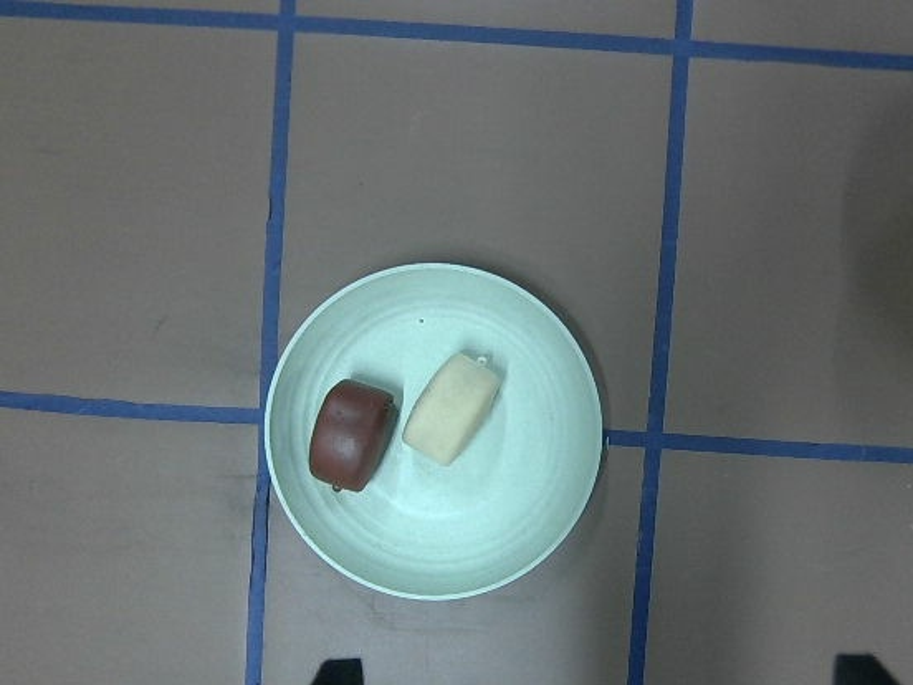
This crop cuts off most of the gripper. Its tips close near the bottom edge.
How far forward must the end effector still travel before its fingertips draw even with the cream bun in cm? 29.0 cm
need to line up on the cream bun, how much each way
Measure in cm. 6.0 cm left and 2.2 cm up
